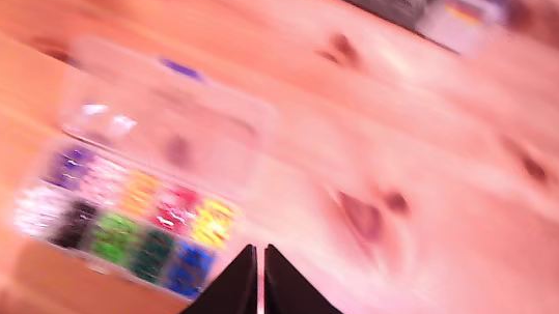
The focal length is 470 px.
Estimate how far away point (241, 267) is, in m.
0.114
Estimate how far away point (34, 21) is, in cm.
34.5
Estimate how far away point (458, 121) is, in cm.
33.9
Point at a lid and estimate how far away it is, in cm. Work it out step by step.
Pixel: (194, 130)
Endpoints: (66, 78), (259, 153)
Size in pixels = sqrt((259 - 66)^2 + (153 - 78)^2) = 207 px
Real size ≈ 14.4 cm
Depth = focal length * real size / size in pixels = 470 * 14.4 / 207 = 32.7 cm
